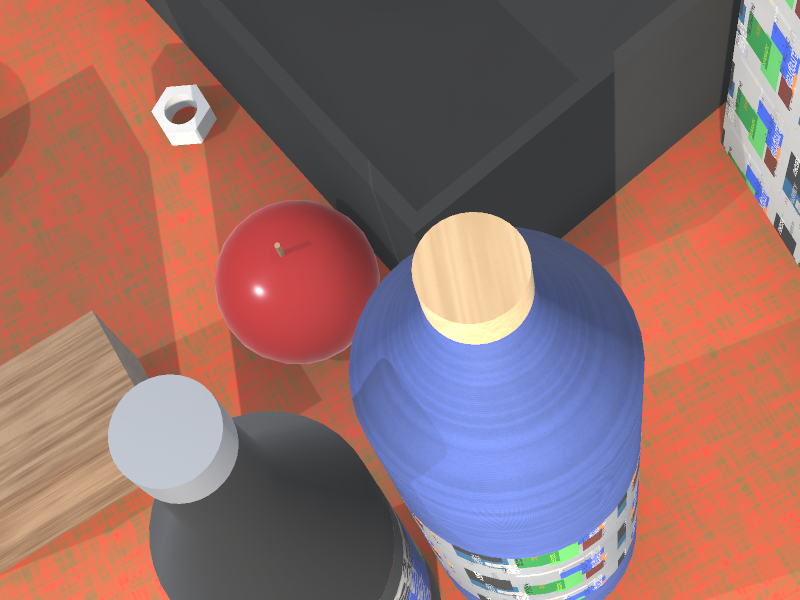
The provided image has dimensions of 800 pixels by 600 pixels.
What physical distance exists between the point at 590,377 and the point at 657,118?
0.28 m

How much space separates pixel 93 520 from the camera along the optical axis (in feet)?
2.29

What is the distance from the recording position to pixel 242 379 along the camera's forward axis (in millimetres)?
713

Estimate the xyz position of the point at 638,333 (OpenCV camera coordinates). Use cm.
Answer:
(7.0, 1.0, 45.0)

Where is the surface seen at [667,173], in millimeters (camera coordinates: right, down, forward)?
(126, -59, 720)

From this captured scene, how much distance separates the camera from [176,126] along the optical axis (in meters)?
0.75

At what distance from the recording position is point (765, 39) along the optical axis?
0.60m

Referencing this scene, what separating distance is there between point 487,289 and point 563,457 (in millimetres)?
74

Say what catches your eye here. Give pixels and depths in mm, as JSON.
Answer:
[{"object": "bottle", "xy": [507, 408], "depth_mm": 413}]

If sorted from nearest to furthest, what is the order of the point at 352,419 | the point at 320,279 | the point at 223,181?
1. the point at 320,279
2. the point at 352,419
3. the point at 223,181

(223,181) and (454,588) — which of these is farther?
(223,181)

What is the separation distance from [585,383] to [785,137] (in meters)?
0.25

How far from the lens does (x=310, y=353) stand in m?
0.67

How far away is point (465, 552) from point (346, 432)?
18.6 cm

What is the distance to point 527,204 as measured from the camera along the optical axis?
0.65 metres

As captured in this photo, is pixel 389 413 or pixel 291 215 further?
pixel 291 215

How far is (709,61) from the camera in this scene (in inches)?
26.47

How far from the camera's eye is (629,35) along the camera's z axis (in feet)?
2.44
